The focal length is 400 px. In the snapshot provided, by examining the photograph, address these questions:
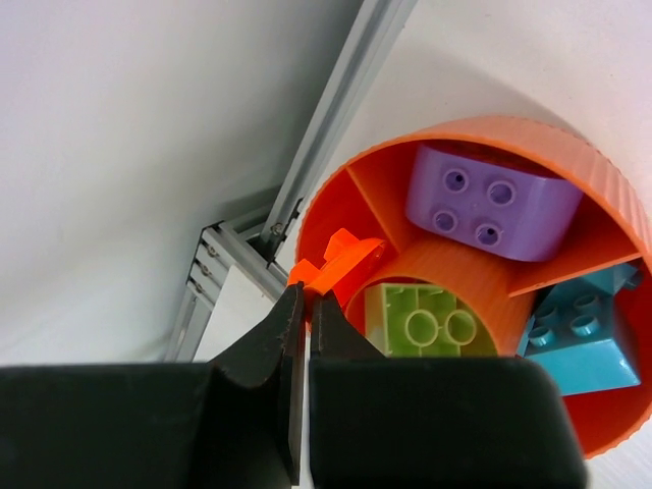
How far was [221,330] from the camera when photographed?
16.75 inches

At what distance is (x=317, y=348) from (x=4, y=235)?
0.841ft

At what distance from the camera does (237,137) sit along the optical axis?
1.144ft

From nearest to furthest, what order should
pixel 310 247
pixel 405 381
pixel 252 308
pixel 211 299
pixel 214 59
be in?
pixel 405 381 → pixel 310 247 → pixel 214 59 → pixel 252 308 → pixel 211 299

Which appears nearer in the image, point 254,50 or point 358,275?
point 358,275

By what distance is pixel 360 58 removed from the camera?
0.293 m

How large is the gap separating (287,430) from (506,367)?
0.047 meters

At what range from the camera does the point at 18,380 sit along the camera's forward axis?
0.107 ft

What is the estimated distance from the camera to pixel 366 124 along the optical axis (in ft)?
0.835

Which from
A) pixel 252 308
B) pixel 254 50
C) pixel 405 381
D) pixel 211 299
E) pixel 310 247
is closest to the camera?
pixel 405 381

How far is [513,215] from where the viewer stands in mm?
136

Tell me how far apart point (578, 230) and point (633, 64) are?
8.2cm

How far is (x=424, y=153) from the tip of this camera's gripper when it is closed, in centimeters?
6.8

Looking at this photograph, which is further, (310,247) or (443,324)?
(310,247)

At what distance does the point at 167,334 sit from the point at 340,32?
0.415 metres

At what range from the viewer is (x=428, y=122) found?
23.1 centimetres

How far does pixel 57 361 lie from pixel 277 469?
40.5 centimetres

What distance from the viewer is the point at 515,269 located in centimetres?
15.1

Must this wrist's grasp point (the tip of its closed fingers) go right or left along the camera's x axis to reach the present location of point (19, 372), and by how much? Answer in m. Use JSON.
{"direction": "left", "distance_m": 0.019}

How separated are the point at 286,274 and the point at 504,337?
0.788ft

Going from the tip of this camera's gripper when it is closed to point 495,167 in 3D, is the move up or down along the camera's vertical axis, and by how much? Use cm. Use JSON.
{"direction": "up", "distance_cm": 4.5}

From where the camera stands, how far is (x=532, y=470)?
0.093 feet

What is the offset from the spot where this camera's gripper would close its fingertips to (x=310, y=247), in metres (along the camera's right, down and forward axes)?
(-0.003, -0.018, 0.053)

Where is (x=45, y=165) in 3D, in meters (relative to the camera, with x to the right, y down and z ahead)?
(-0.168, -0.047, 0.234)

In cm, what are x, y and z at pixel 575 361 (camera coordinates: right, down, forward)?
(8.7, 4.1, 14.1)

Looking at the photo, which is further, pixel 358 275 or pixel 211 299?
pixel 211 299

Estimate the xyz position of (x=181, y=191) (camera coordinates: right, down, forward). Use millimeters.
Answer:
(-128, -47, 344)
